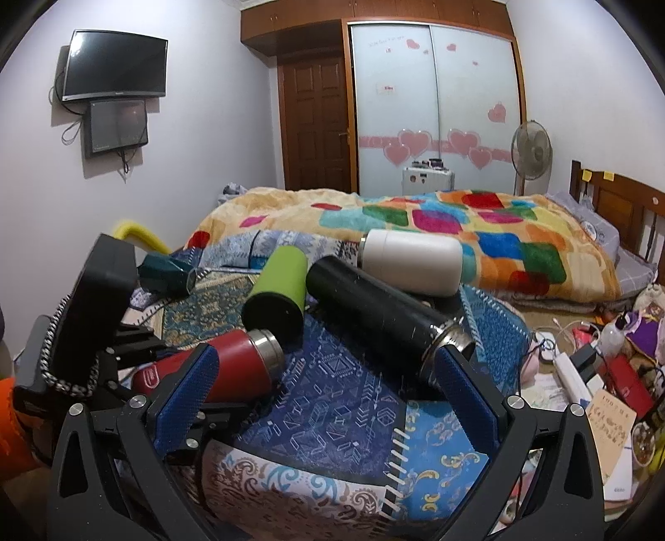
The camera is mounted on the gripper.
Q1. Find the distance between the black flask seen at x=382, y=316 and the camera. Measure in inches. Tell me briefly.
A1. The camera is 8.5 inches from the black flask seen at x=382, y=316.

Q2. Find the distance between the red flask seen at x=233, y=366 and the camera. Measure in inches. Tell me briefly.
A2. The camera is 6.6 inches from the red flask seen at x=233, y=366.

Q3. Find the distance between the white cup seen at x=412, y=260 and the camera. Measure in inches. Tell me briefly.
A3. The camera is 12.0 inches from the white cup seen at x=412, y=260.

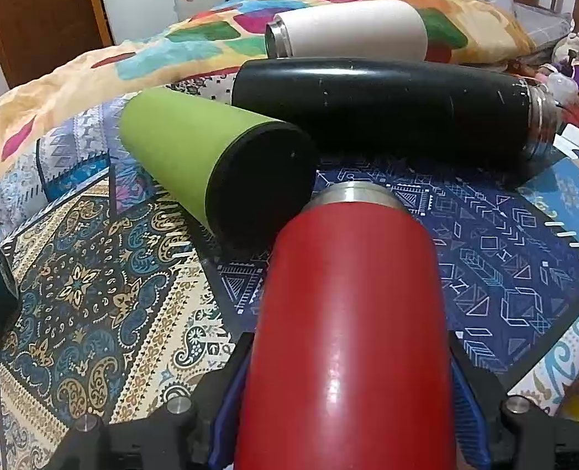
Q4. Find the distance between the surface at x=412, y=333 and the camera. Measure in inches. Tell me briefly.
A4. The camera is 3.0 inches from the surface at x=412, y=333.

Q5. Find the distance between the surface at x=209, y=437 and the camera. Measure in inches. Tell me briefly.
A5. The camera is 2.6 inches from the surface at x=209, y=437.

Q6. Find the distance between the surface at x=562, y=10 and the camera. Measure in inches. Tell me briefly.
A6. The camera is 28.3 inches from the surface at x=562, y=10.

